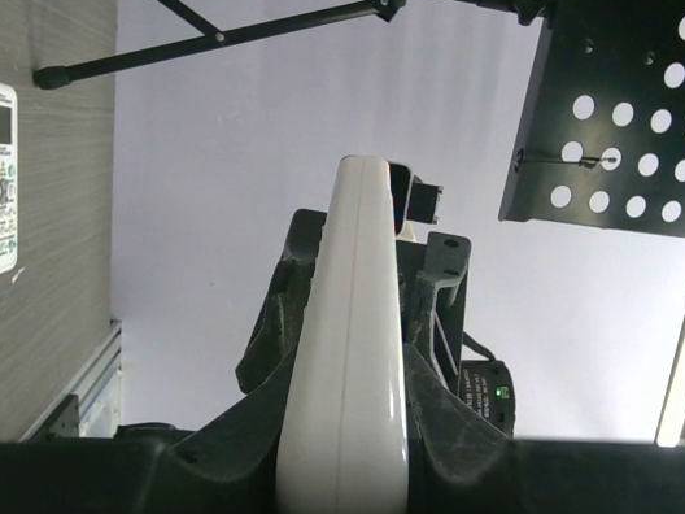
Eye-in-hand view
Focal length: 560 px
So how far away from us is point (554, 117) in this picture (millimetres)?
The depth is 519 millimetres.

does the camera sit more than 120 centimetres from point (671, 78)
no

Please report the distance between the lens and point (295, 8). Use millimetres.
About 741 millimetres from the camera.

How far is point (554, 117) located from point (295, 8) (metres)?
My estimate is 0.392 metres.

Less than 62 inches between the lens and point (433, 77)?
yes

